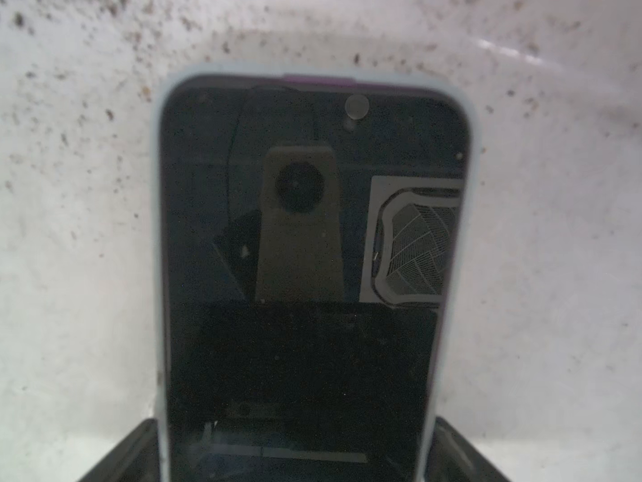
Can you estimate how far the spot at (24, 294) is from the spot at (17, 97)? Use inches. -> They're about 1.9 inches apart.
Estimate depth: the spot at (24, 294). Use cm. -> Roughly 7.5 centimetres from the viewpoint.
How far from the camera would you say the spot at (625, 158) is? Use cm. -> Somewhere near 8.1 centimetres.
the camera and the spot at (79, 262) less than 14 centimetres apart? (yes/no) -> Yes.
